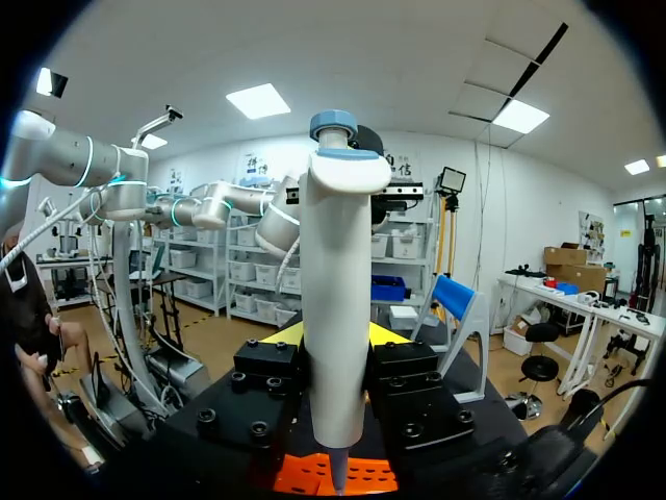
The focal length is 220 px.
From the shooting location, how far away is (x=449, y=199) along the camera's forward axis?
203.1cm

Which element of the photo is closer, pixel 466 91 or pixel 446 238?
pixel 466 91

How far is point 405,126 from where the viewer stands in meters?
2.481

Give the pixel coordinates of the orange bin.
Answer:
[366, 479]

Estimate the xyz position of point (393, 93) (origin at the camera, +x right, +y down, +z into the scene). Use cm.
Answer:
(58.1, -155.0, 183.1)

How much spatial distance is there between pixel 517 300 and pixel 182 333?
14.035 feet

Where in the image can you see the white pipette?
(336, 303)

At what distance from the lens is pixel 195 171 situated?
126.57 inches

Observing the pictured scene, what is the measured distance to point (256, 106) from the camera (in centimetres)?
209.1

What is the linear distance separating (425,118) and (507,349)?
2.888 metres

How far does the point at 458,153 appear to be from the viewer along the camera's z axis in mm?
2491

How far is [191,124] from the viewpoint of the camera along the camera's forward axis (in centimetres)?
232.8

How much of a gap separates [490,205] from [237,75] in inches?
133.25

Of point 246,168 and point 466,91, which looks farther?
point 246,168

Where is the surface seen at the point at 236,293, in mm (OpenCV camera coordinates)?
(-1317, 649, 2607)

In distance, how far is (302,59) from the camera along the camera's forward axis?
140.0cm

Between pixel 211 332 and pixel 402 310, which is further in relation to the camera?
pixel 211 332

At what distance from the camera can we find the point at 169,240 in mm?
2692

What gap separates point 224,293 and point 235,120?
2.409m
